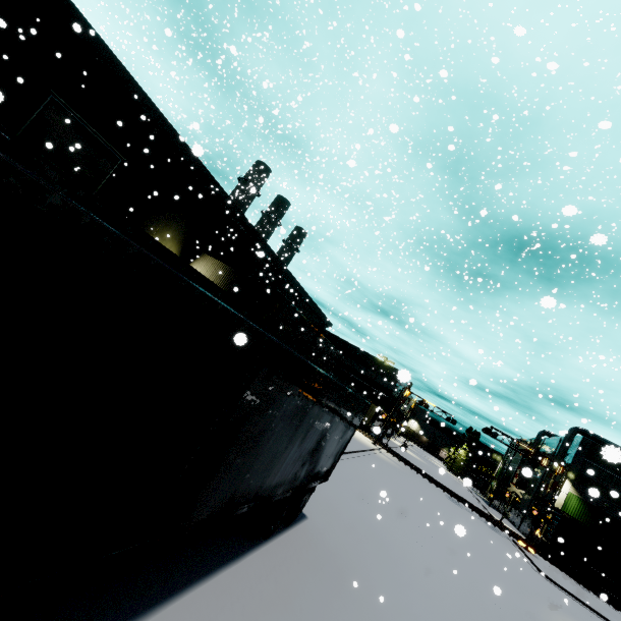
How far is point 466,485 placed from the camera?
5512 millimetres

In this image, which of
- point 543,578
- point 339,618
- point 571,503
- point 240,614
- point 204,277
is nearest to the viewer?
point 204,277

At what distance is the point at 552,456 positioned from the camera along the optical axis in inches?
1898

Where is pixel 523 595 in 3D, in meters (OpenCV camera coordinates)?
(10.85, 14.50, 16.43)

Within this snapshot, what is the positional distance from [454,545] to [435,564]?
20.3 ft

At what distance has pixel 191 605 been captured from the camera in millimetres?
4786

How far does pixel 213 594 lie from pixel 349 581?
4279 millimetres

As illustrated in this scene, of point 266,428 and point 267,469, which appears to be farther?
point 267,469

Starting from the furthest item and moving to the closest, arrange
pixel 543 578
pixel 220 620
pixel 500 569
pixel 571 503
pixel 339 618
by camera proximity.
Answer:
pixel 571 503
pixel 543 578
pixel 500 569
pixel 339 618
pixel 220 620

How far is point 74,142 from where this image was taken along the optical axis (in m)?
15.6

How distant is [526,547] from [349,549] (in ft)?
108

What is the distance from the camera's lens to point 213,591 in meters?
5.25

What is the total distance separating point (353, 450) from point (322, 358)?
26.8 feet

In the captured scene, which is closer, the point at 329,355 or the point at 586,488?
the point at 329,355

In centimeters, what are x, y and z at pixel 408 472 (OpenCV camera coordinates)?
(1080, 1789, 3568)

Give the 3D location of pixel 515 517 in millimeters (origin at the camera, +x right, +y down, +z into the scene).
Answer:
(31747, 32112, 50080)

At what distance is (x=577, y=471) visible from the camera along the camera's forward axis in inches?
1598

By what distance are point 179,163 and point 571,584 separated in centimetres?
4498

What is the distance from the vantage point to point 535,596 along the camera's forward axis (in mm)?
17708

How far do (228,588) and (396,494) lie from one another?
18.6 m

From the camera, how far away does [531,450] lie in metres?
35.0

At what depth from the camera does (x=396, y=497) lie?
2023 cm

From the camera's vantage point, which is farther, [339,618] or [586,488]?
[586,488]
